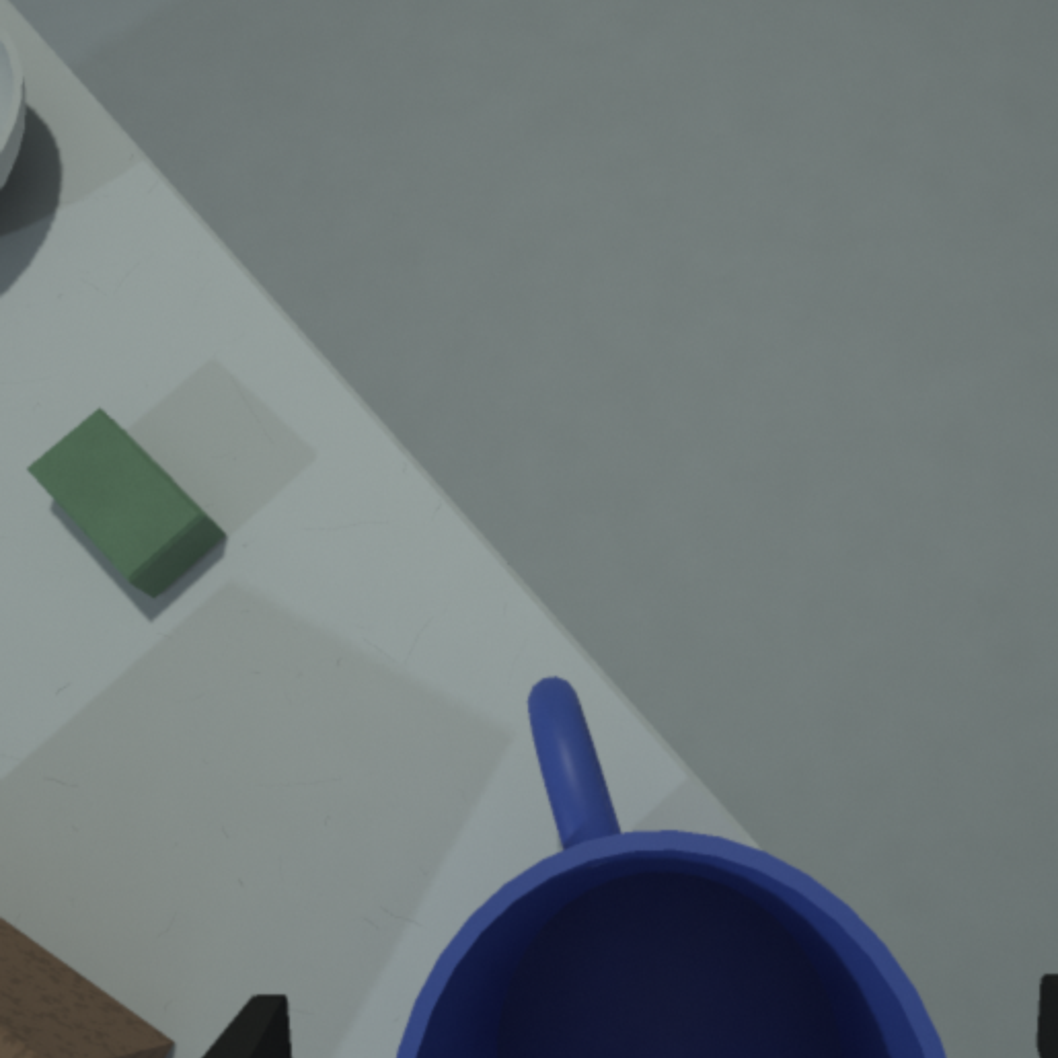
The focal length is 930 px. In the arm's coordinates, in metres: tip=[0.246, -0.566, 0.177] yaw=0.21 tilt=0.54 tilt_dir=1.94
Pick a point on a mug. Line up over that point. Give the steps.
Mug: pixel (662, 989)
Where the gripper would land: (664, 965)
Offset right in the picture ~ -0.001 m
Offset up in the picture ~ -0.005 m
Picture right, in the arm's axes = (cos(yaw), sin(yaw)) = (cos(0.21), sin(0.21)) = (0.978, 0.208)
Picture up, in the arm's axes = (-sin(yaw), cos(yaw)) = (-0.208, 0.978)
Move = offset right * picture right + offset up * picture up = -0.001 * (0.978, 0.208) + (-0.005) * (-0.208, 0.978) = (0.000, -0.005) m
New position = tip + move = (0.246, -0.566) + (0.000, -0.005) = (0.246, -0.571) m
Length of the move = sqrt(0.000**2 + (-0.005)**2) = 0.005 m
Already lined up (within 0.02 m)? 0.005 < 0.02, so yes
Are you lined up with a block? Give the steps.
Block: pixel (126, 504)
Where the gripper would land: (664, 965)
Offset right in the picture ~ -0.142 m
Offset up in the picture ~ 0.121 m
Picture right, in the arm's axes = (cos(yaw), sin(yaw)) = (cos(0.21), sin(0.21)) = (0.978, 0.208)
Picture up, in the arm's axes = (-sin(yaw), cos(yaw)) = (-0.208, 0.978)
Move = offset right * picture right + offset up * picture up = -0.142 * (0.978, 0.208) + 0.121 * (-0.208, 0.978) = (-0.164, 0.089) m
New position = tip + move = (0.246, -0.566) + (-0.164, 0.089) = (0.082, -0.477) m
Length of the move = sqrt((-0.164)**2 + 0.089**2) = 0.187 m
Lined up (within 0.02 m)? 0.187 >= 0.02, so no
